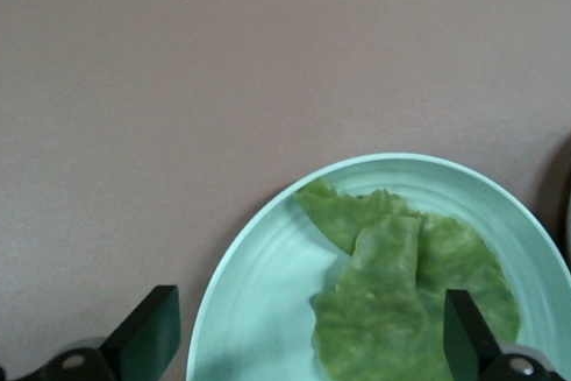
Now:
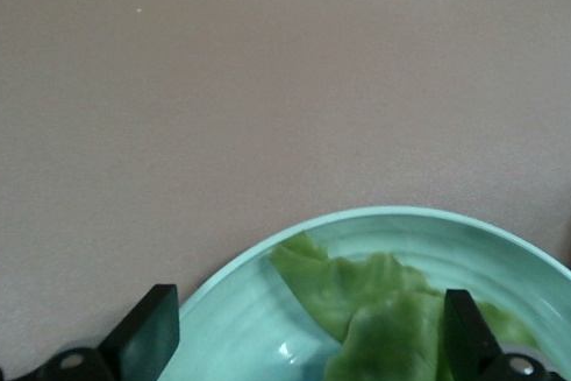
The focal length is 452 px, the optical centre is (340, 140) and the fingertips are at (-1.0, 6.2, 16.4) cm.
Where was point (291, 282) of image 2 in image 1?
[310, 215]
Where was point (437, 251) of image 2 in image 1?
[422, 183]
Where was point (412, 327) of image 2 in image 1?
[399, 241]
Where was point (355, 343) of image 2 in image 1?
[359, 256]
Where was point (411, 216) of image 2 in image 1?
[406, 160]
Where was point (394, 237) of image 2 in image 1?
[390, 173]
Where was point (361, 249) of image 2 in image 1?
[363, 183]
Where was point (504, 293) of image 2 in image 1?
[467, 212]
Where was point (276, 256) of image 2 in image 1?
[299, 195]
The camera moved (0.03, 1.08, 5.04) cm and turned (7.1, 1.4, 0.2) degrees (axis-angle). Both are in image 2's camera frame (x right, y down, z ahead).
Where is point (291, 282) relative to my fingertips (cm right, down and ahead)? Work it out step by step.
Same point in image 1: (310, 215)
Lens distortion: small
With the camera's turn undone = (310, 215) rotated by (-7.1, -1.4, -0.2) degrees = (298, 274)
Shift in y = 274 - 282 = -8 px, too small to triangulate
Estimated depth: about 16.0 cm
Right of the camera = (x - centre x) * depth / focal length = (291 - 340) * 16.0 / 452 = -1.7 cm
Down from the camera = (y - centre y) * depth / focal length = (282 - 140) * 16.0 / 452 = 5.0 cm
From the fingertips = (right, down, depth) - fingertips = (-1.7, 5.0, 16.0) - (-1.0, 6.2, 16.4) = (-0.7, -1.2, -0.4) cm
Between the fingers? maybe
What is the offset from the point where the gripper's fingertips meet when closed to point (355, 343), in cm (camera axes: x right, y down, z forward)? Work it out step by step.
Same point in image 1: (359, 256)
Lens distortion: small
With the camera's turn undone = (359, 256) rotated by (-7.1, -1.4, -0.2) degrees = (349, 318)
Shift in y = 318 - 343 = -25 px
Pixels from centre = 318 - 140 = 178 px
Depth = (focal length * move down - pixels from centre * move ahead) / shift = (452 * 1.08 - 178 * 5.04) / (-25) = (488.16 - 897.12) / (-25) = -408.96 / (-25) = 16.4 cm
Right of the camera = (x - centre x) * depth / focal length = (355 - 340) * 16.4 / 452 = 0.5 cm
Down from the camera = (y - centre y) * depth / focal length = (343 - 140) * 16.4 / 452 = 7.4 cm
From the fingertips = (right, down, depth) - fingertips = (0.5, 7.4, 16.4) - (-1.0, 6.2, 16.4) = (1.5, 1.2, 0.0) cm
Between the fingers? maybe
